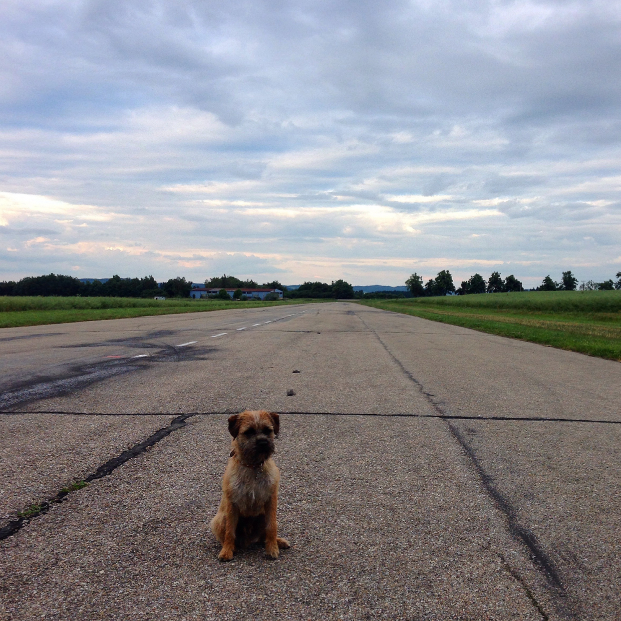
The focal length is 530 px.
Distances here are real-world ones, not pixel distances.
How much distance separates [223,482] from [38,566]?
1.10m

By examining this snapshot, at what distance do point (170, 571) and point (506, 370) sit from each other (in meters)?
9.73

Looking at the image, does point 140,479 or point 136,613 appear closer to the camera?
point 136,613

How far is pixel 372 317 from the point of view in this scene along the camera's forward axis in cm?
3768

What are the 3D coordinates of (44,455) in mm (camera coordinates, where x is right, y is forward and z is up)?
(-2445, 4838, -1341)

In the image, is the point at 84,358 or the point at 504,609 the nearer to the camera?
the point at 504,609

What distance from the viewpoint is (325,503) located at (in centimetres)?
391

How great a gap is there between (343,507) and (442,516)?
2.33 ft

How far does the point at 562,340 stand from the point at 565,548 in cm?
1779

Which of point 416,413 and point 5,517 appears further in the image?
point 416,413

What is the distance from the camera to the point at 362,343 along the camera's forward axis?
660 inches

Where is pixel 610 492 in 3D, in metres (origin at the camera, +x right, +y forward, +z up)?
(2.44, 4.27, -1.48)

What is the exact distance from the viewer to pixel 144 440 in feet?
17.8

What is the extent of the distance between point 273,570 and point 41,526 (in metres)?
1.60

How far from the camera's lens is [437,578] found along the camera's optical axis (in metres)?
2.91

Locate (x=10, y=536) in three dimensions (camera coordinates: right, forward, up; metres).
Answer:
(-1.86, 3.27, -1.40)

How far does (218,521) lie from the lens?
325 cm

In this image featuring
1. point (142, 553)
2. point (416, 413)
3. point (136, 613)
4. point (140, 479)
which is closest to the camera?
point (136, 613)

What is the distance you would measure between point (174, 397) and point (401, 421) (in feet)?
10.8

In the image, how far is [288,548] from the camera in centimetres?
325

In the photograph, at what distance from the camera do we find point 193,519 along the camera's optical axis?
11.8ft

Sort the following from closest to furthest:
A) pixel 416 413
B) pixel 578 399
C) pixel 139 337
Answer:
pixel 416 413, pixel 578 399, pixel 139 337

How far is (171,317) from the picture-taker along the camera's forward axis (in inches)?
1276
